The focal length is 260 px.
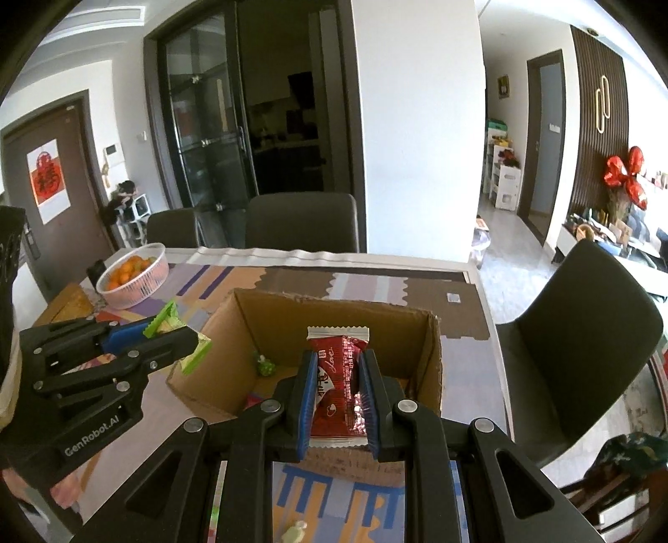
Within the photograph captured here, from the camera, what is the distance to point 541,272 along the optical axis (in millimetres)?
1700

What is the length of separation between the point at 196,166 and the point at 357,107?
1273mm

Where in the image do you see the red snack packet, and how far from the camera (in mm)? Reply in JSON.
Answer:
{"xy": [336, 376], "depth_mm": 110}

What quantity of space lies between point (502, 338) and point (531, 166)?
9.856 ft

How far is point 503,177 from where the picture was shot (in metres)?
2.558

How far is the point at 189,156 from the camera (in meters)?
1.503

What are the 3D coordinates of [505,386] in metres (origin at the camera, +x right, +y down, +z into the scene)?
(0.250, 0.146, 0.303)

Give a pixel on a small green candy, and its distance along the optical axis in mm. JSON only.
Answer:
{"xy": [264, 366], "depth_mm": 340}

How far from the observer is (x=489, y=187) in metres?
3.057

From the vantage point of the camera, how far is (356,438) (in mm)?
100

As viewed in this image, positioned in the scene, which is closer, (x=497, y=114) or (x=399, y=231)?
(x=399, y=231)

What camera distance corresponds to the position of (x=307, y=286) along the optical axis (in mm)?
544

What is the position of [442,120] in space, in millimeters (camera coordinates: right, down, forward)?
(486, -781, 942)

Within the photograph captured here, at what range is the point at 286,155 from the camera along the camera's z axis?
3050 millimetres

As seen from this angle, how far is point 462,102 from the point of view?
2.808 ft

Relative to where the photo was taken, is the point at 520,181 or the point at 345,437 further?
the point at 520,181

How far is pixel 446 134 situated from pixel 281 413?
1.297 meters

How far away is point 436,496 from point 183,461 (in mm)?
63

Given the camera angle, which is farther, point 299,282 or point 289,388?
point 299,282
